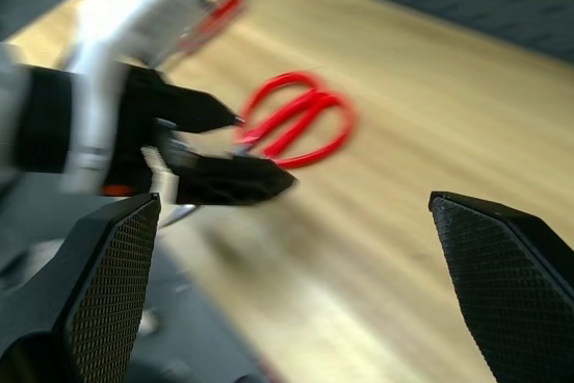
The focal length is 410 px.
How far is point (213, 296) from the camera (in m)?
0.261
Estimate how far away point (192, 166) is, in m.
0.194
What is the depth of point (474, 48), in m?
0.315
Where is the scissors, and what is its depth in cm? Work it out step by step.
Position in the image: (317, 99)
Endpoints: (245, 105), (350, 136)
Span in pixels = sqrt((350 - 245)**2 + (136 - 105)**2) = 109 px
Physical span ~ 8.9 cm
Distance = focal length * physical span / span in pixels = 410 * 8.9 / 109 = 33.5 cm
